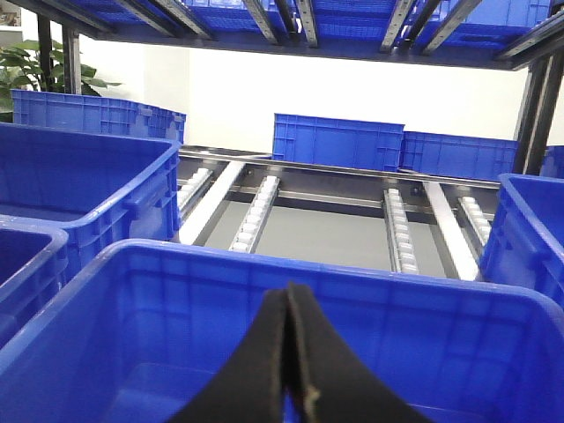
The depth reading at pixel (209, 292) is 43.9 cm.
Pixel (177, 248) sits 42.8 cm from the camera.
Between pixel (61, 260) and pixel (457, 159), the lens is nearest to pixel (61, 260).
